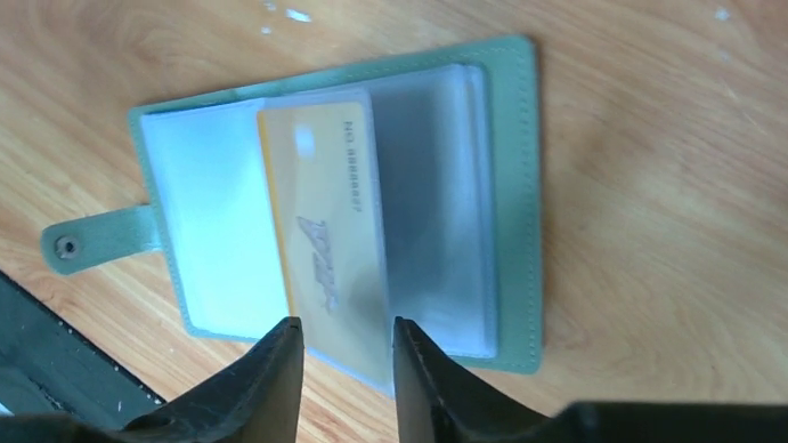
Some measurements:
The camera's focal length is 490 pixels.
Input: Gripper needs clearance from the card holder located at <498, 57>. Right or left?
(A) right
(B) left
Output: (B)
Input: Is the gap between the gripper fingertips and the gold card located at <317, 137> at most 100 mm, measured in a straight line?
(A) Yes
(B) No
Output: (A)
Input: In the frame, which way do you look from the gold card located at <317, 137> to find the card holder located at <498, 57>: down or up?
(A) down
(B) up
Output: (B)
